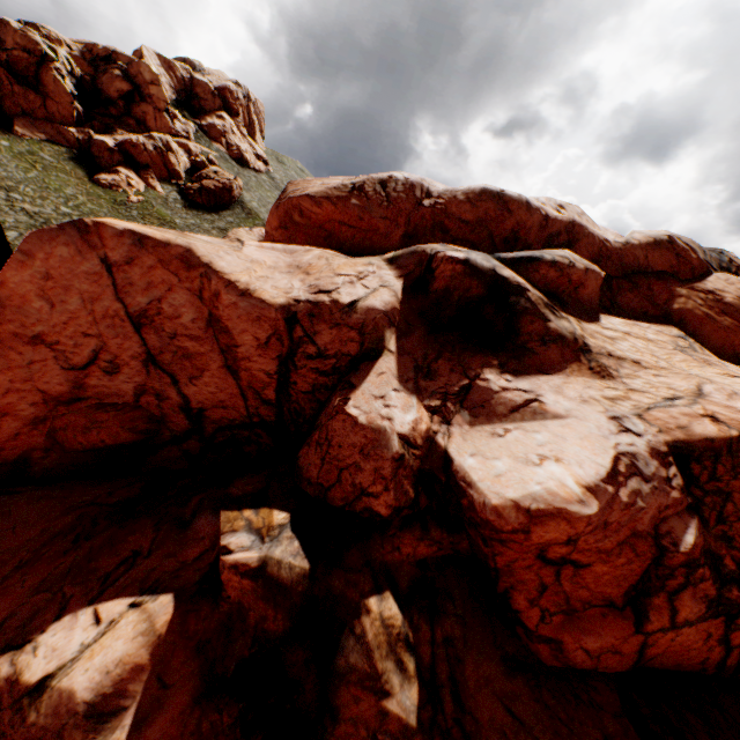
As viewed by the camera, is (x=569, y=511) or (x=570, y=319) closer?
(x=569, y=511)

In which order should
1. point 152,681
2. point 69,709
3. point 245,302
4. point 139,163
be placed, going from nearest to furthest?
point 69,709 → point 152,681 → point 245,302 → point 139,163

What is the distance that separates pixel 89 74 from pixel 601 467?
3189 inches

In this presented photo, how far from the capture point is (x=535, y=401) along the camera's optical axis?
589 inches

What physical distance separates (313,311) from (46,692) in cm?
1471

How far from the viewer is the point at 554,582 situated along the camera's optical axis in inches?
468

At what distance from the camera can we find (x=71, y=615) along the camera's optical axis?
1123cm

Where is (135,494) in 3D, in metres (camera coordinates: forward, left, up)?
(15.34, 9.71, -5.15)

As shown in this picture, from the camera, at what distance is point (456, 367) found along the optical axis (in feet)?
54.6

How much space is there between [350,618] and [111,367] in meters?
14.7

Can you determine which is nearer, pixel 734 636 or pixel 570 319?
pixel 734 636

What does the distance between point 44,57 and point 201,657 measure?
6881 cm

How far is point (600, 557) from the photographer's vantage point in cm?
1140

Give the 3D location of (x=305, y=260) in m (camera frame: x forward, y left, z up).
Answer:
(19.80, 3.43, 5.85)

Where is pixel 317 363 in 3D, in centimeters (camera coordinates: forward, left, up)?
(1673, 238, 29)

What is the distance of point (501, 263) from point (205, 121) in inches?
2813

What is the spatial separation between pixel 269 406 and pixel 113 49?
7445 cm

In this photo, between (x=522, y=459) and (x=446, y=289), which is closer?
(x=522, y=459)

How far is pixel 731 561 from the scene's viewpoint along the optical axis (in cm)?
1148

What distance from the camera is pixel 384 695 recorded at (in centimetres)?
1017

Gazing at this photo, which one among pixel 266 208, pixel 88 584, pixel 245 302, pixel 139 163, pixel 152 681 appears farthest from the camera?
pixel 266 208

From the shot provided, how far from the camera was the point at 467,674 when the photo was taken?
11188 millimetres

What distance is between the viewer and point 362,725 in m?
10.1
